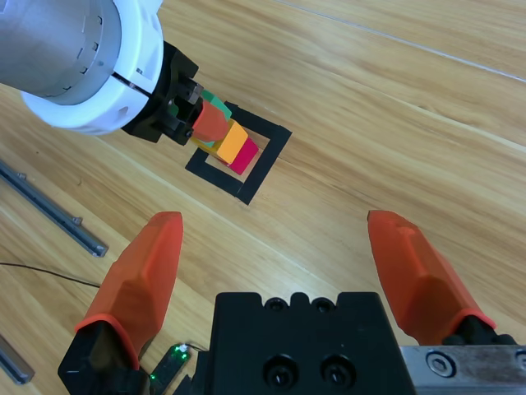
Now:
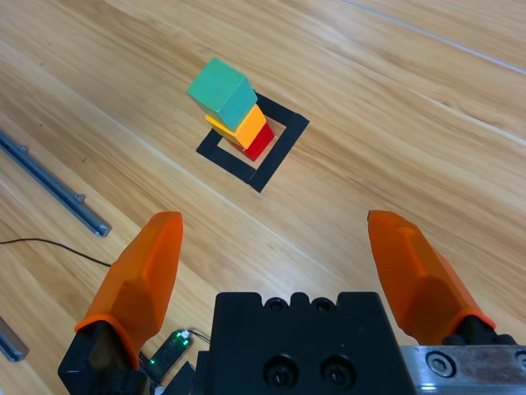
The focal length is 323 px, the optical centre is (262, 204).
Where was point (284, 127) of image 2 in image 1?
[268, 140]
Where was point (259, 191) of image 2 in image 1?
[247, 203]
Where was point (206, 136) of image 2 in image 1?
[194, 153]
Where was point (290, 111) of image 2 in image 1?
[273, 124]
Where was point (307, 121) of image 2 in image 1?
[290, 132]
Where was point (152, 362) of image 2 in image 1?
[153, 377]
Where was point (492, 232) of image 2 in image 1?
[476, 230]
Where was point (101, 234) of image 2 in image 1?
[98, 255]
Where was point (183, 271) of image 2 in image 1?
[178, 286]
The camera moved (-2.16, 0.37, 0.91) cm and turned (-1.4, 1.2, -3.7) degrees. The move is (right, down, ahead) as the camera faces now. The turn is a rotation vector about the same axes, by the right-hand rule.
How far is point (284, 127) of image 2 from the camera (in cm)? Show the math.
Match in image 1: (268, 140)
Lens distortion: small
Corrected for the turn = (268, 140) rotated by (1.4, -1.2, 3.7) degrees = (266, 132)
Shift in x = 266 − 284 = -18 px
Pixels from centre = 266 − 262 = 4 px
Depth = (focal length × move right − pixels from centre × move ahead) ÷ shift = (323 × (-2.16) − 4 × 0.91) ÷ (-18) = (-697.68 − 3.64) ÷ (-18) = -701.32 ÷ (-18) = 39.0 cm
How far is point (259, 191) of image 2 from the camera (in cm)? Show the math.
Match in image 1: (247, 203)
Lens distortion: small
Corrected for the turn = (247, 203) rotated by (1.4, -1.2, 3.7) degrees = (241, 194)
Shift in x = 241 − 259 = -18 px
Pixels from centre = 241 − 262 = -21 px
Depth = (focal length × move right − pixels from centre × move ahead) ÷ shift = (323 × (-2.16) − (-21) × 0.91) ÷ (-18) = (-697.68 − (-19.11)) ÷ (-18) = -678.57 ÷ (-18) = 37.7 cm
